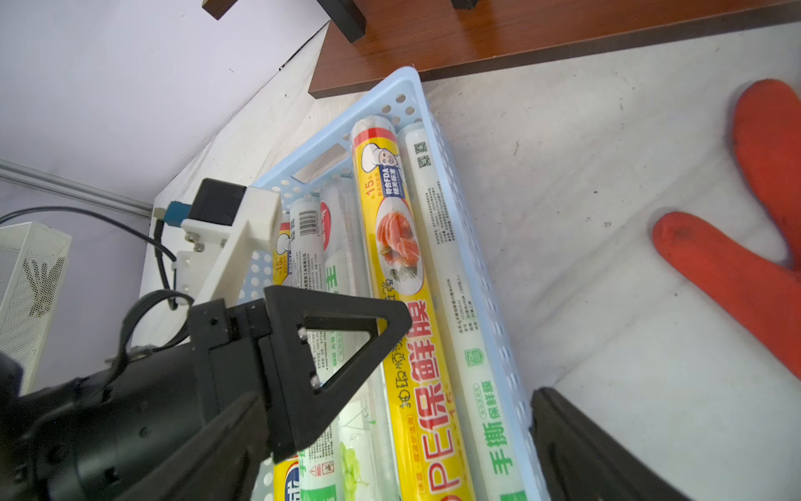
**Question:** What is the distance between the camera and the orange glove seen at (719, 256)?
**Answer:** ~15.4 centimetres

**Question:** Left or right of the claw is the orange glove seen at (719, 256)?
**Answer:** Right

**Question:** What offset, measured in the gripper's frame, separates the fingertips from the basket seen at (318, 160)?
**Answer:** Left: 8.5 centimetres, up: 2.9 centimetres and forward: 24.2 centimetres

